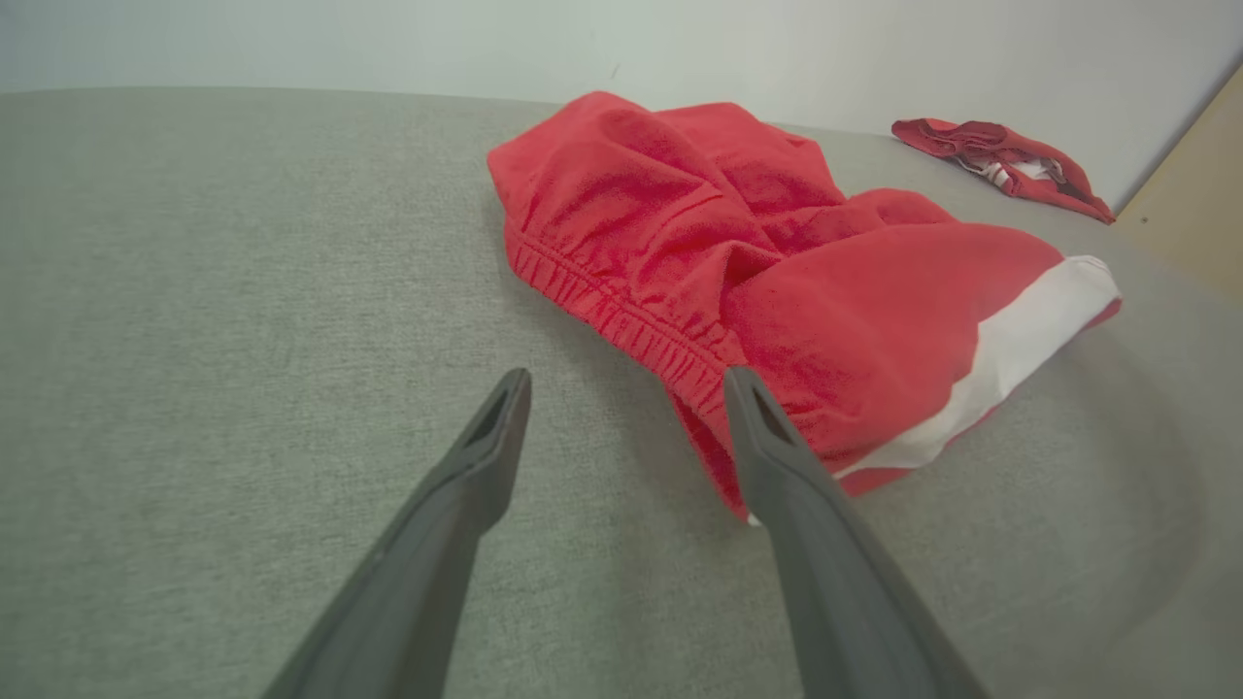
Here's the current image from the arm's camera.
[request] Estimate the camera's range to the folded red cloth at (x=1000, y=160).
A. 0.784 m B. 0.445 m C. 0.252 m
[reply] B. 0.445 m
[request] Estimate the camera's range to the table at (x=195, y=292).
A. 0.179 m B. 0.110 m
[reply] A. 0.179 m
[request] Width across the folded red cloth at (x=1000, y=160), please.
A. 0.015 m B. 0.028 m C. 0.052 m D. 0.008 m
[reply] C. 0.052 m
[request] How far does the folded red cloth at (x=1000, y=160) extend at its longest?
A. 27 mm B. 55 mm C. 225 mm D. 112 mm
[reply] C. 225 mm
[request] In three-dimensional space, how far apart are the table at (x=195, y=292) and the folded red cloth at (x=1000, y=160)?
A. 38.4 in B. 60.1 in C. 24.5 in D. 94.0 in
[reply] C. 24.5 in
